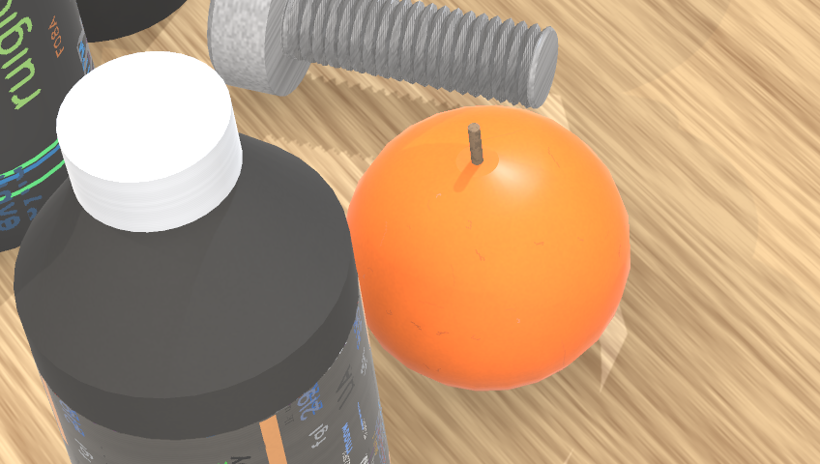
Looking through the camera, the bottle located at (193, 285) is about 40.8 centimetres away.
From where the picture was taken, the bolt located at (380, 46) is about 55.5 centimetres away.
Looking through the camera, the point at (255, 460) is about 43.2 centimetres away.
